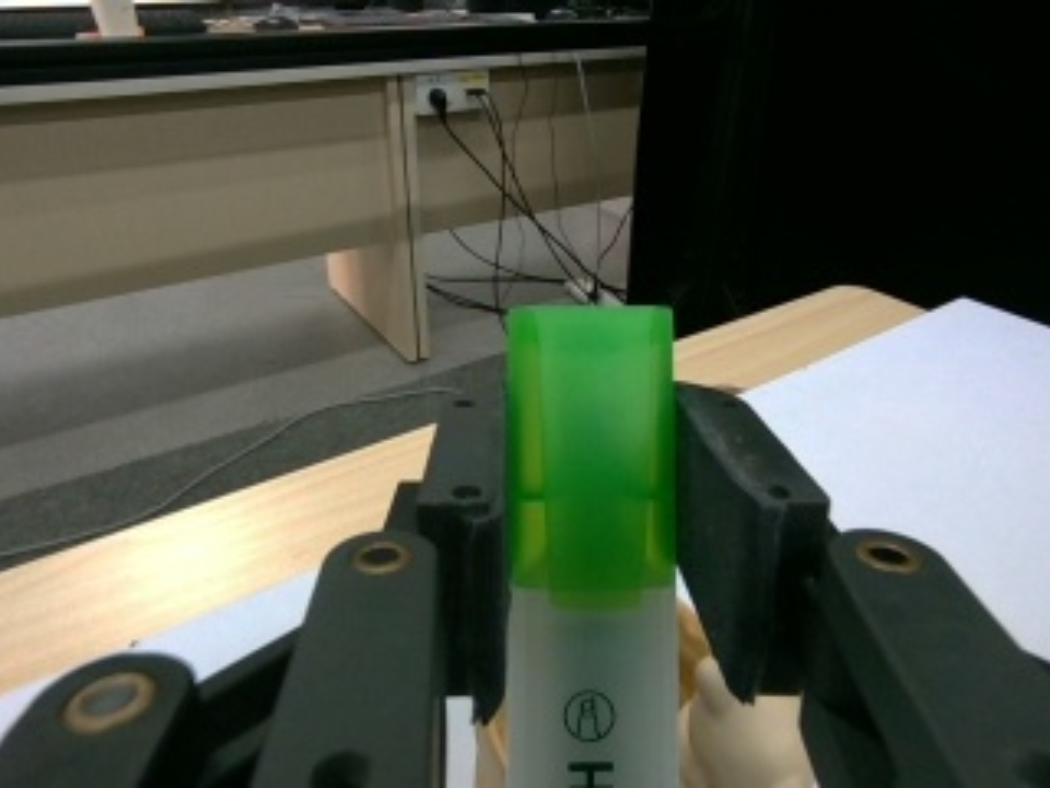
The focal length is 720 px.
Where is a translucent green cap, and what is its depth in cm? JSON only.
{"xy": [592, 402], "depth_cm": 9.4}
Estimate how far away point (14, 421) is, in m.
1.65
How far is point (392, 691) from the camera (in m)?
0.05
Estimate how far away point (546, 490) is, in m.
0.09
